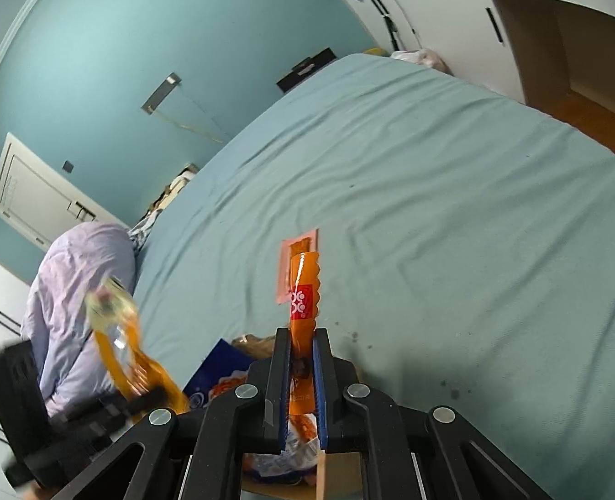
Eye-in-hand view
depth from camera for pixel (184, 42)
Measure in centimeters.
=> Somewhere near 133.4 cm.
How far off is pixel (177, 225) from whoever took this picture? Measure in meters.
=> About 0.895 m from the camera.
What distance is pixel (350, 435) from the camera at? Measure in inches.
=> Roughly 2.6 in.
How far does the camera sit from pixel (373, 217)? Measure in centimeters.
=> Close to 36.7 cm.
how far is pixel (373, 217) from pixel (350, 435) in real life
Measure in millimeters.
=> Looks like 324 mm.
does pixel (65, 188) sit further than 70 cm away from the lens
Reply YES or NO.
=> YES
